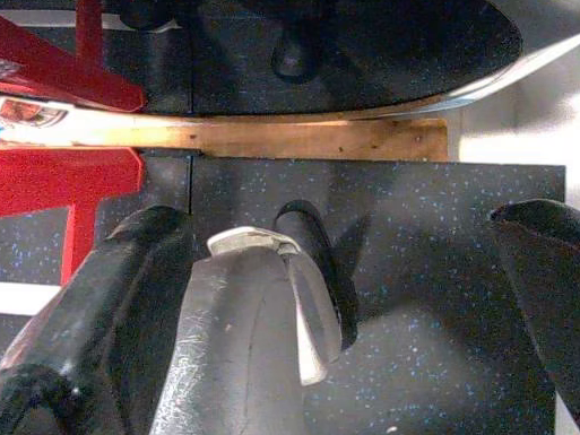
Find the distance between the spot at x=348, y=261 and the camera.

24.7 in

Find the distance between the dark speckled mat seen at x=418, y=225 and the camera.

24.2 in

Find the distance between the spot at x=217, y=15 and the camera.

23.4 in

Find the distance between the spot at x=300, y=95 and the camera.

23.3 in

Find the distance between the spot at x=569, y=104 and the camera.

23.6 in

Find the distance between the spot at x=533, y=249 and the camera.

3.4 in

